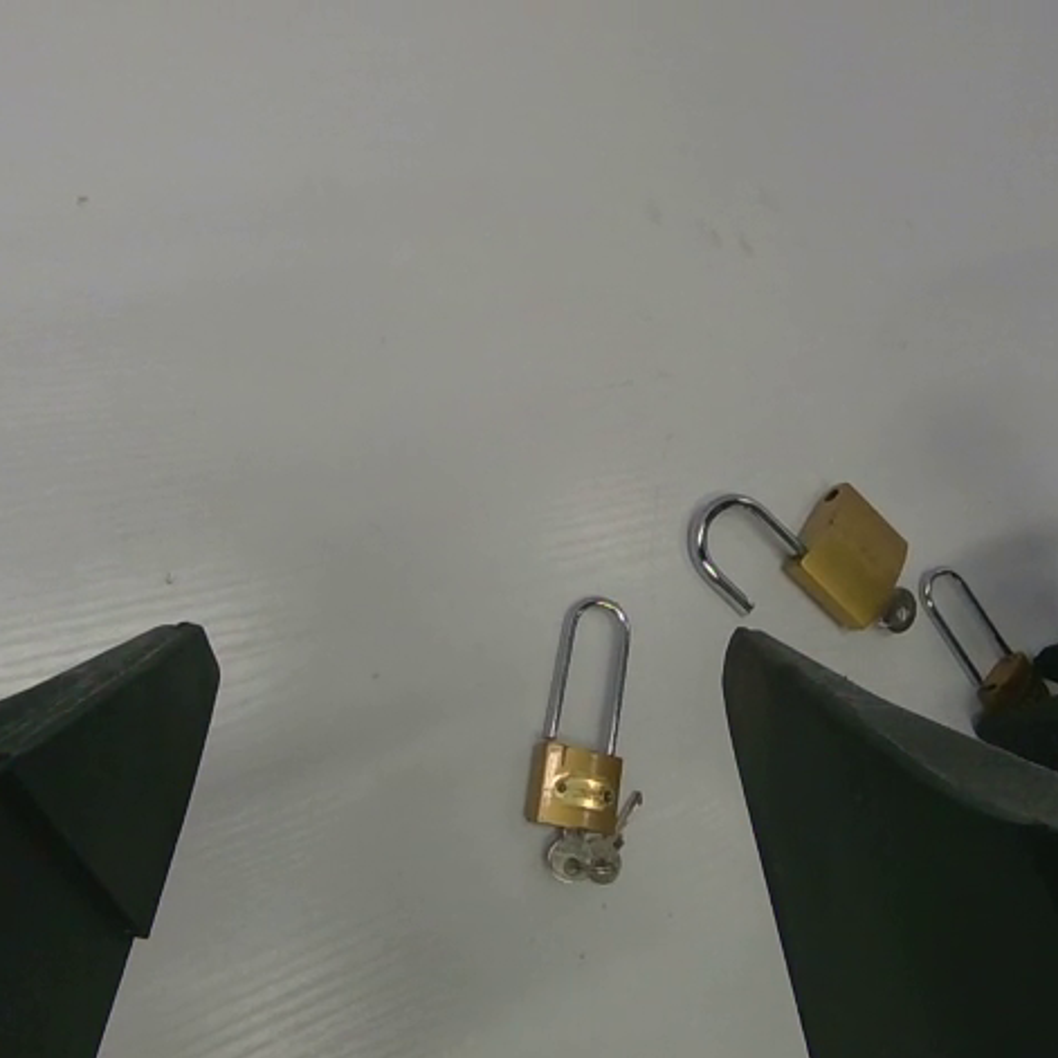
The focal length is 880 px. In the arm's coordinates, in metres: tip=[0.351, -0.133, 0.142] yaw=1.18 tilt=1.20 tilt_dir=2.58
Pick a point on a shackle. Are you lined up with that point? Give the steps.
Shackle: at (589, 603)
Going straight down, the gripper lands at: (311, 706)
Error right in the picture: about 0.096 m
Error up in the picture: about 0.040 m
Picture right, in the arm's axes = (cos(yaw), sin(yaw)) = (cos(1.18), sin(1.18)) = (0.381, 0.925)
Picture up, in the arm's axes = (-sin(yaw), cos(yaw)) = (-0.925, 0.381)
Move = error right * picture right + error up * picture up = 0.096 * (0.381, 0.925) + 0.040 * (-0.925, 0.381) = (0.000, 0.104) m
Goal = tip + move = (0.351, -0.133) + (0.000, 0.104) = (0.351, -0.029) m
Distance to move = sqrt(0.000^2 + 0.104^2) = 0.104 m
Lined up (within 0.02 m)? 0.104 >= 0.02, so no
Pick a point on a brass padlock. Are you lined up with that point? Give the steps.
Brass padlock: at (845, 558)
Going straight down, the gripper lands at: (311, 706)
Error right in the picture: about 0.204 m
Error up in the picture: about 0.064 m
Picture right, in the arm's axes = (cos(yaw), sin(yaw)) = (cos(1.18), sin(1.18)) = (0.381, 0.925)
Picture up, in the arm's axes = (-sin(yaw), cos(yaw)) = (-0.925, 0.381)
Move = error right * picture right + error up * picture up = 0.204 * (0.381, 0.925) + 0.064 * (-0.925, 0.381) = (0.019, 0.213) m
Goal = tip + move = (0.351, -0.133) + (0.019, 0.213) = (0.370, 0.080) m
Distance to move = sqrt(0.019^2 + 0.213^2) = 0.214 m
Lined up (within 0.02 m)? 0.214 >= 0.02, so no
